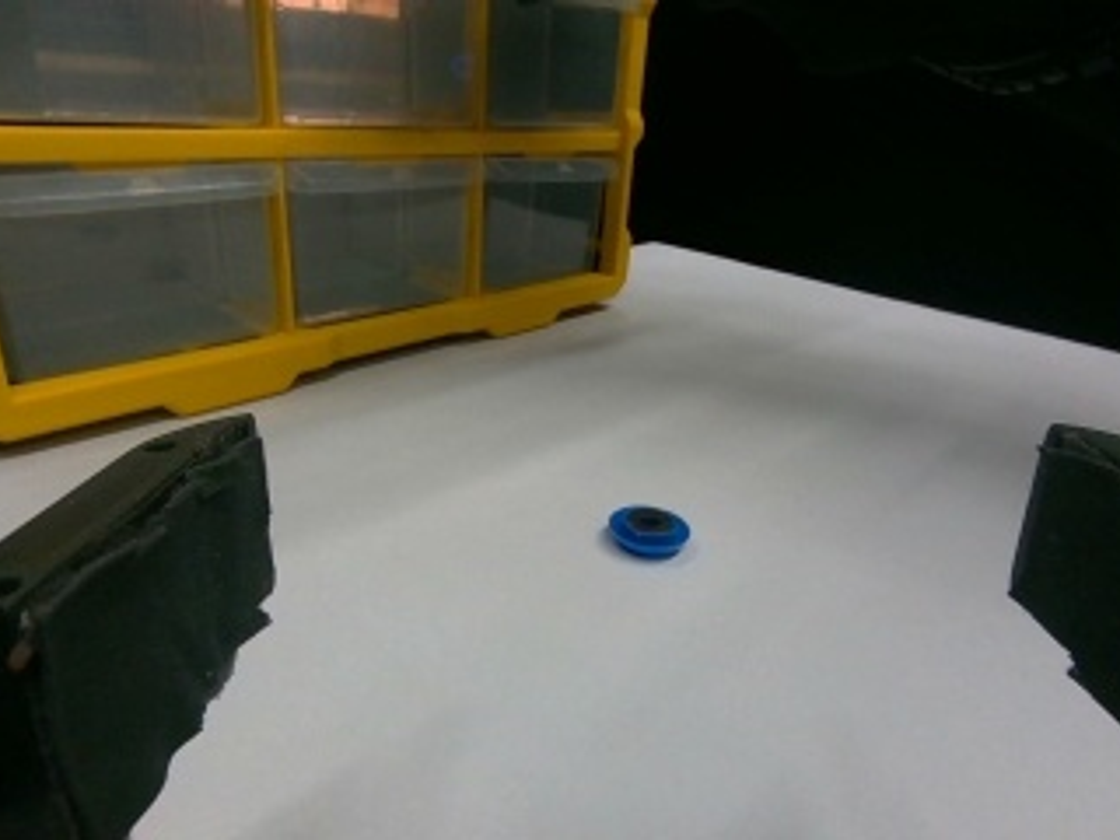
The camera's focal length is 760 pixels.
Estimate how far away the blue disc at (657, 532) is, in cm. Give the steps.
Real span ≈ 2.8 cm
Edge pixels: (610, 532), (687, 532)
Apparent span = 687 − 610 = 77 px
Distance from the camera = focal length × real span ÷ apparent span = 760 × 2.8 ÷ 77 = 27.6 cm
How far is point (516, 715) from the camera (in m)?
0.196
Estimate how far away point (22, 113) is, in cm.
26.7
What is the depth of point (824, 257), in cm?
70.8
